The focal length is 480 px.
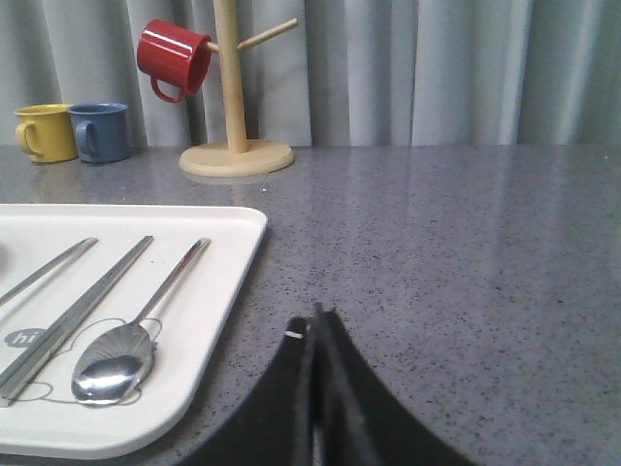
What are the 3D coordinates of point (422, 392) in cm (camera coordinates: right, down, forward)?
(5.6, 8.3, 23.3)

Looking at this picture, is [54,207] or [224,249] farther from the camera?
[54,207]

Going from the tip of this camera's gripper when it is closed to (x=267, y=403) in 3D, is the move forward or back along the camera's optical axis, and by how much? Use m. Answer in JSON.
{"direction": "back", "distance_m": 0.040}

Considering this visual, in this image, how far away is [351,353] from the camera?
9.3 centimetres

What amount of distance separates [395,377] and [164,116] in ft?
1.921

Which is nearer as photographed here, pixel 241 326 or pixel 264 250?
pixel 241 326

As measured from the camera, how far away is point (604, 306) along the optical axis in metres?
0.298

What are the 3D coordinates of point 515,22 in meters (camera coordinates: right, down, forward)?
(0.266, -0.255, 0.617)

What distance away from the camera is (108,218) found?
1.464 ft

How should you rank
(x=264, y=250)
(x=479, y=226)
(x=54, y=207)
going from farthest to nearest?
(x=54, y=207)
(x=479, y=226)
(x=264, y=250)

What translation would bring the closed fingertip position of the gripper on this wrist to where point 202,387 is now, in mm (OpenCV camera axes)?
(-56, 52, 125)

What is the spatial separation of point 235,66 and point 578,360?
48.7 centimetres

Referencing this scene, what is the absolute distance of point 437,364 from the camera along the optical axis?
0.252 metres

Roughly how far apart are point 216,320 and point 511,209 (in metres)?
0.311

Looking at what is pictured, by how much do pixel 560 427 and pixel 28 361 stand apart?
26.4 cm

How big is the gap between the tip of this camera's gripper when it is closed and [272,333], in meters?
0.170

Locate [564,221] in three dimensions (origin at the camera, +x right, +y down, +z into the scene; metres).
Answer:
(0.225, 0.000, 0.422)

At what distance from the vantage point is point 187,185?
54.7cm

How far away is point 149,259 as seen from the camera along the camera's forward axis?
37.2cm

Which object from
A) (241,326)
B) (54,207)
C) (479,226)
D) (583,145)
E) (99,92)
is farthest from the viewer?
(99,92)

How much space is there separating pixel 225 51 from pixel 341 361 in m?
0.551

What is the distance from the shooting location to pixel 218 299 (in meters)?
0.315

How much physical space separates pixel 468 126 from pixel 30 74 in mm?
648

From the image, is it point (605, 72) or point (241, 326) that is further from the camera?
point (605, 72)

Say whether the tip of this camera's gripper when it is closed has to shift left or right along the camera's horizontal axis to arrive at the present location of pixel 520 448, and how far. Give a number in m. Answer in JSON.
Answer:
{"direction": "right", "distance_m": 0.086}

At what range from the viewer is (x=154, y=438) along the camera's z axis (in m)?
0.203

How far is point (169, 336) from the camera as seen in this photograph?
0.280 m
